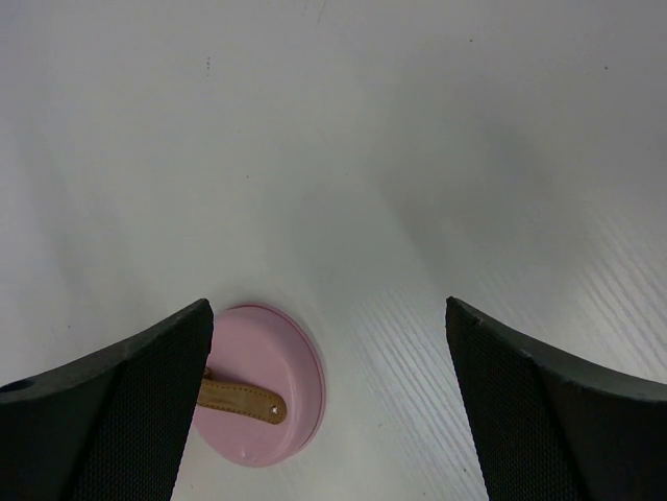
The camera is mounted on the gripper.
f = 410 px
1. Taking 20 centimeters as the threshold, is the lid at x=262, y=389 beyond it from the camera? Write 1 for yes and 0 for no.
1
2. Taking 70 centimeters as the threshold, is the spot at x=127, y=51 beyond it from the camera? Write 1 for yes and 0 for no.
0
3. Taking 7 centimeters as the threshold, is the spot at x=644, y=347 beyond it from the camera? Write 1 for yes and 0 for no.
1
